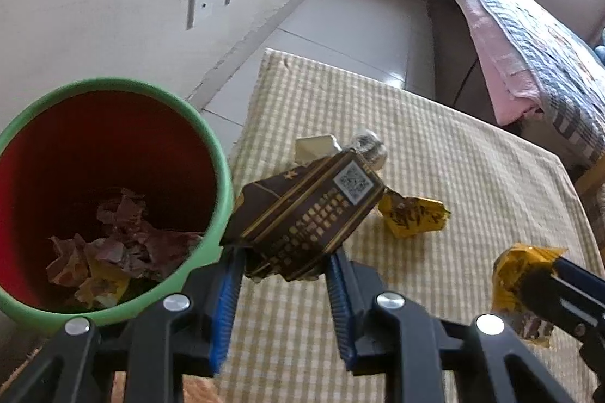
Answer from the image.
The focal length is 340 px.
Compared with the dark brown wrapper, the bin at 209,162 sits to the left in the photo.
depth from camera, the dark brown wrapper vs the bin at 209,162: closer
